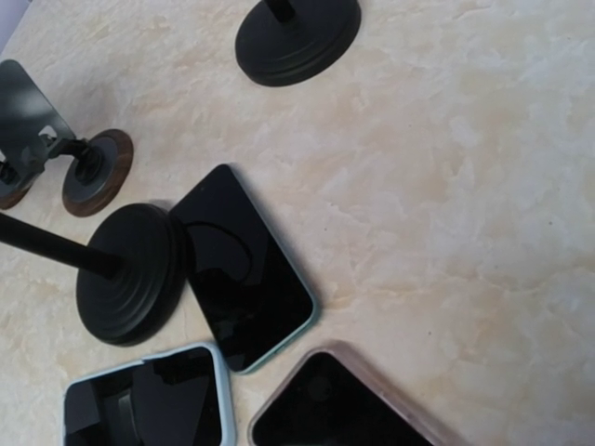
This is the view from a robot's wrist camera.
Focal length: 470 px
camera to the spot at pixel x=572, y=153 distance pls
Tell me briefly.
The depth of the spot at pixel x=572, y=153 is 9.6 in.
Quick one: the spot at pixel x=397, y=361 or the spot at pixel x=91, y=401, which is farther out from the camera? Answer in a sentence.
In this photo, of the spot at pixel x=91, y=401 and the spot at pixel x=397, y=361, the more distant one is the spot at pixel x=91, y=401.
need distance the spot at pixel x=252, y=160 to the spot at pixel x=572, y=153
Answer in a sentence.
The estimated distance from the spot at pixel x=572, y=153 to the spot at pixel x=252, y=160 is 8.6 in.
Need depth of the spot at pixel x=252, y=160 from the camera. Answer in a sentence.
The spot at pixel x=252, y=160 appears at a camera distance of 13.9 in.
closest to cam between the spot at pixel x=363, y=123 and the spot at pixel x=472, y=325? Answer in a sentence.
Measured from the camera, the closer of the spot at pixel x=363, y=123 and the spot at pixel x=472, y=325 is the spot at pixel x=472, y=325.
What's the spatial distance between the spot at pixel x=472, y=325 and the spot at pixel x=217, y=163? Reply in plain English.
Straight-line distance, the spot at pixel x=472, y=325 to the spot at pixel x=217, y=163: 8.9 in.
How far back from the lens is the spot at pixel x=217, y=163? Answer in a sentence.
Relative to the camera, the spot at pixel x=217, y=163 sits at a depth of 14.5 in.
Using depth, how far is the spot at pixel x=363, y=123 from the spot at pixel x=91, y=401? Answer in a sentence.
distance from the spot at pixel x=363, y=123 to the spot at pixel x=91, y=401 is roughly 11.0 in
